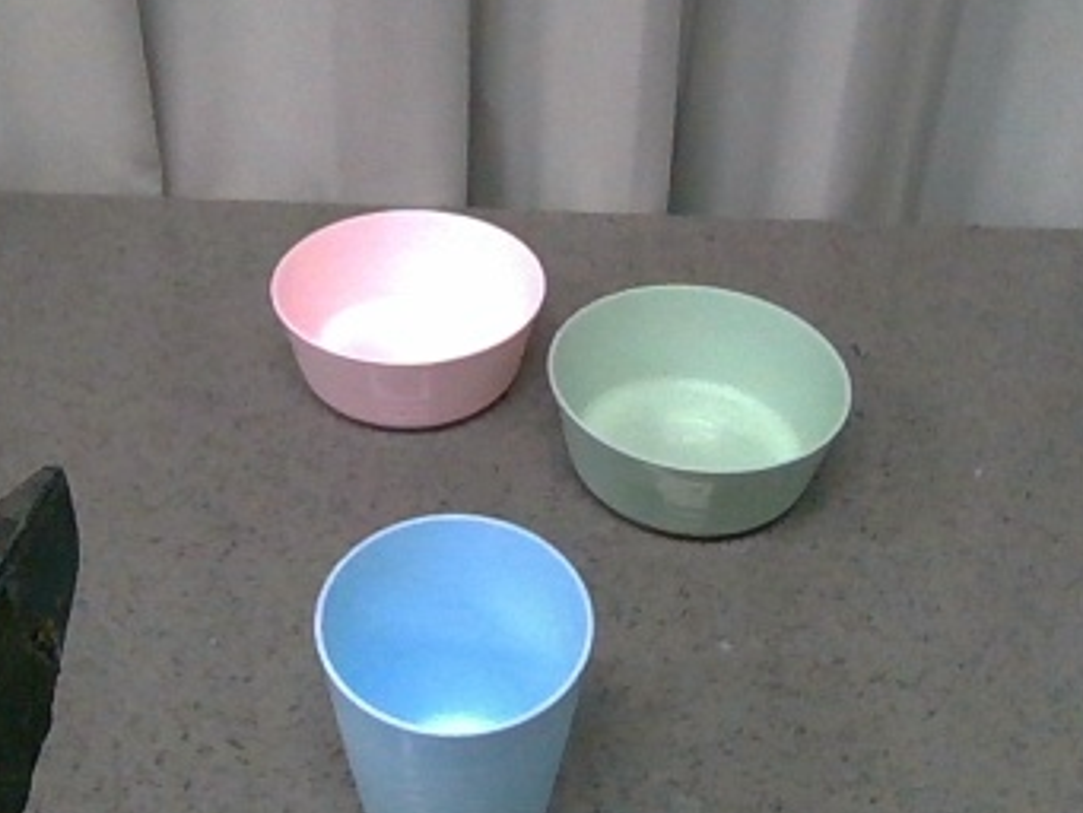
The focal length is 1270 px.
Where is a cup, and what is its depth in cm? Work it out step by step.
Pixel: (452, 617)
Edge pixels: (338, 725), (587, 660)
Size in pixels = √((587 - 338)² + (725 - 660)²) = 257 px
True size ≈ 7.2 cm
Depth = focal length · true size / size in pixels = 1270 · 7.2 / 257 = 35.6 cm
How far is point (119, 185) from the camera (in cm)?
71.5
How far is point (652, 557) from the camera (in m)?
0.477
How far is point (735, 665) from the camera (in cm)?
43.3
